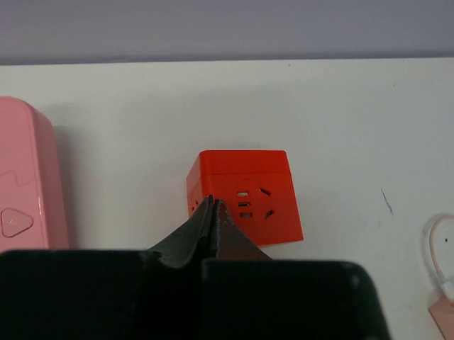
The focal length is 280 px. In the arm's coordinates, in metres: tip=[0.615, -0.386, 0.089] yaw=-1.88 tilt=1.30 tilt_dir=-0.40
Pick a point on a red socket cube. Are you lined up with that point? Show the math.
Red socket cube: pixel (245, 202)
Spot straight below the gripper: (191, 227)
Offset right in the image ≈ 0.019 m
Offset up in the image ≈ 0.005 m
Image right, in the arm's axes = (cos(yaw), sin(yaw)) = (cos(-1.88), sin(-1.88)) = (-0.304, -0.953)
Image up, in the arm's axes = (-sin(yaw), cos(yaw)) = (0.953, -0.304)
Move = offset right × image right + offset up × image up = 0.019 × (-0.304, -0.953) + 0.005 × (0.953, -0.304) = (-0.001, -0.020) m
New position = tip + move = (0.615, -0.386) + (-0.001, -0.020) = (0.614, -0.406) m
Distance to move = √((-0.001)² + (-0.020)²) = 0.02002 m
Lined up (within 0.02 m)? 0.02002 ≥ 0.02, so no
